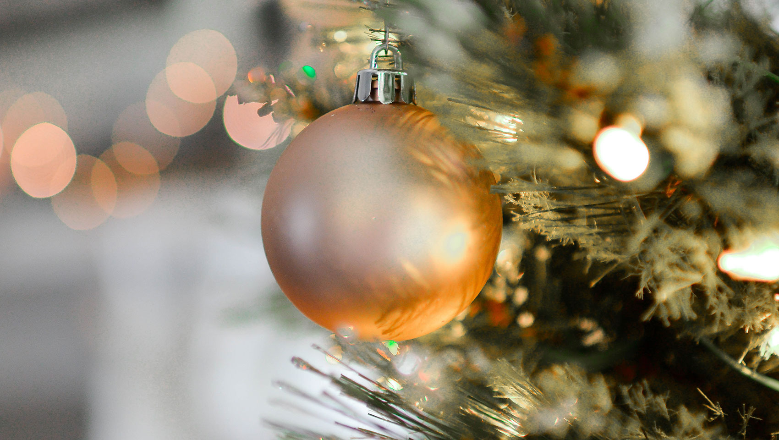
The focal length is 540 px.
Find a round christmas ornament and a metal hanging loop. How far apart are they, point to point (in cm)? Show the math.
Round christmas ornament: pixel (381, 216), depth ≈ 12.4 cm
Metal hanging loop: pixel (385, 79), depth ≈ 14.4 cm
Gap across the image ≈ 3.7 cm
Depth gap = 14.4 - 12.4 = 2.0 cm
Total distance = sqrt(gap across the image^2 + depth gap^2) = sqrt(3.7^2 + 2.0^2) = 4.2 cm
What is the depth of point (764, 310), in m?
0.117
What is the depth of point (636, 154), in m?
0.107
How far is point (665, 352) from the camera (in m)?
0.174
